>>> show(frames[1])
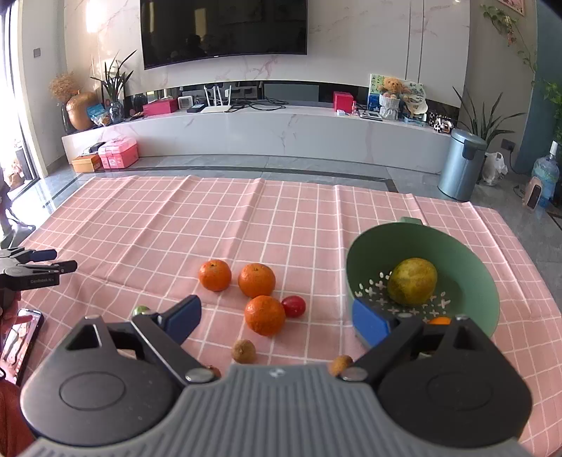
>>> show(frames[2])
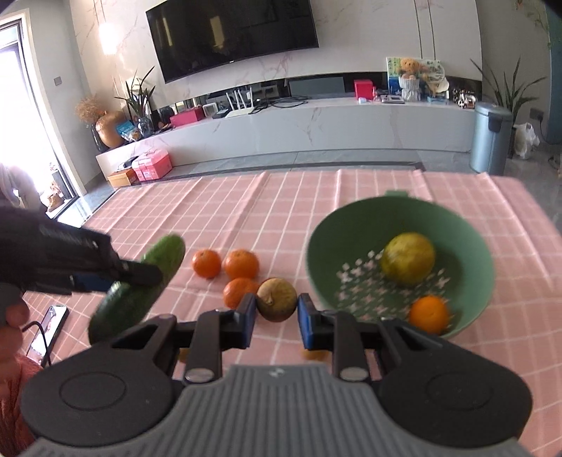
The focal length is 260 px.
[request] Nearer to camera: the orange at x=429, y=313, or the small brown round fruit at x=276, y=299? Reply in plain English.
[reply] The small brown round fruit is the nearer one.
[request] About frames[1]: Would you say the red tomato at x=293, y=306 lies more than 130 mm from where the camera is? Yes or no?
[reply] yes
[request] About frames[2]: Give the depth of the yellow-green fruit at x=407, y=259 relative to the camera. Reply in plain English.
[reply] Estimated at 251 mm.
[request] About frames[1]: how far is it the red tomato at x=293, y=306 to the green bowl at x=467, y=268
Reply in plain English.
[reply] The distance is about 231 mm.
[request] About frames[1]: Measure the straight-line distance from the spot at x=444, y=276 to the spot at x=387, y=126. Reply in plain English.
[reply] My estimate is 1431 mm.
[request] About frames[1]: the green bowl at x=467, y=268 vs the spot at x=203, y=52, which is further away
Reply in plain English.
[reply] The spot at x=203, y=52 is deeper.
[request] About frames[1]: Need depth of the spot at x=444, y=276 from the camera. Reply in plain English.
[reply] Somewhere near 307 mm.
